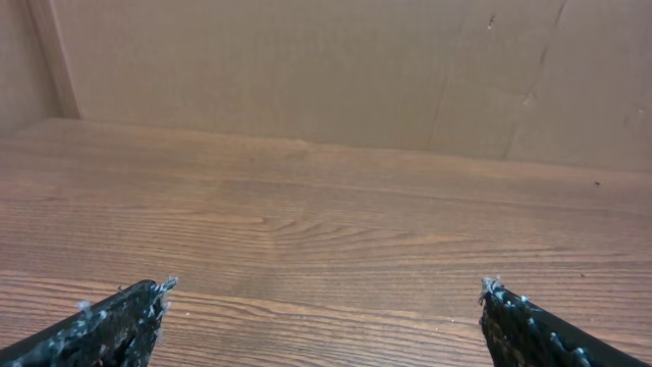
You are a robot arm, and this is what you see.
Distance of the spot at (339, 157) from the lens (centimetres)?

56.9 cm

How far is the spot at (88, 251) from where the picture was taken (centimetres)?

33.4 cm

Which is nearest the camera out of the spot at (87, 122) and the spot at (151, 201)?

The spot at (151, 201)

Camera-to-spot at (520, 271) range (centimetres)?

35.5 cm

